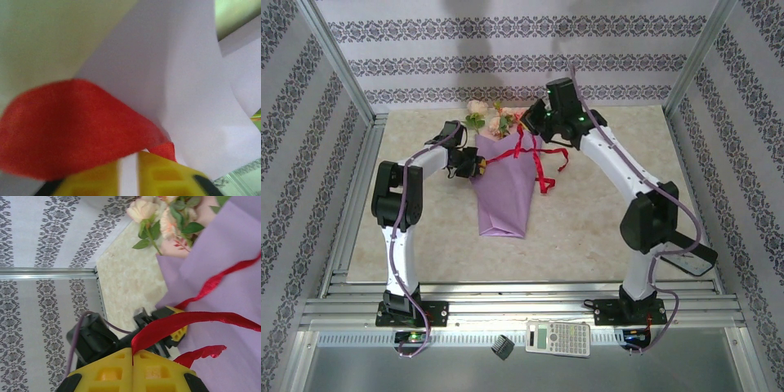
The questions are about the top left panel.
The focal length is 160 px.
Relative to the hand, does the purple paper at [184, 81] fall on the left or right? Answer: right
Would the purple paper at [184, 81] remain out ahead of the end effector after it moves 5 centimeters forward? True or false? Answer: false
